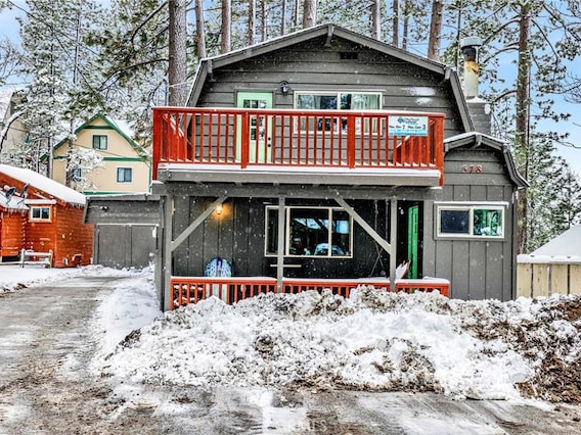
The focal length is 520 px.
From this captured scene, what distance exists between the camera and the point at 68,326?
9391mm

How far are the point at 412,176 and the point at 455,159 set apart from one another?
286cm

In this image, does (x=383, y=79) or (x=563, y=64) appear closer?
(x=383, y=79)

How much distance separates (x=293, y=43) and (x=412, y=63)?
2780 mm

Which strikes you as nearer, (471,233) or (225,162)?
(225,162)

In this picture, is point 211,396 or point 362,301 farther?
point 362,301

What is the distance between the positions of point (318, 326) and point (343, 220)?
4.67 m

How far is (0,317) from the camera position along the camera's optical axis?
10099 mm

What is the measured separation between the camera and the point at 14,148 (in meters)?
35.0

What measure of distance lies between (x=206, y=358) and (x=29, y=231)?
20.8 metres

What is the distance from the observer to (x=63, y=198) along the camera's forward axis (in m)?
24.1

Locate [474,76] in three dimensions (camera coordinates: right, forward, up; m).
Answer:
(4.78, 13.65, 3.69)

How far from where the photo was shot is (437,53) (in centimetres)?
1670

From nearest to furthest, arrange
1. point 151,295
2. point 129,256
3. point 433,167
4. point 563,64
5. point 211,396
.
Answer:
point 211,396, point 433,167, point 151,295, point 563,64, point 129,256

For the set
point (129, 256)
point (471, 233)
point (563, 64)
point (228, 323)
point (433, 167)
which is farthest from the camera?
point (129, 256)

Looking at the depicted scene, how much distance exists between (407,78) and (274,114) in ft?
15.2

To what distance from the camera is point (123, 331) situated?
8542mm

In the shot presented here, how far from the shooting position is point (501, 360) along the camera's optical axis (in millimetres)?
6583

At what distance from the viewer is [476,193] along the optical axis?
11156 mm

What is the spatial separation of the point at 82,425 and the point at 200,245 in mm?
6956

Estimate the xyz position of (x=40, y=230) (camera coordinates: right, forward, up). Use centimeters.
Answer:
(-1155, 2417, -59)

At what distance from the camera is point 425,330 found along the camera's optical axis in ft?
23.9

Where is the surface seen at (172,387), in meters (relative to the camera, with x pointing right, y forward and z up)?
(-1.34, 5.95, -1.93)
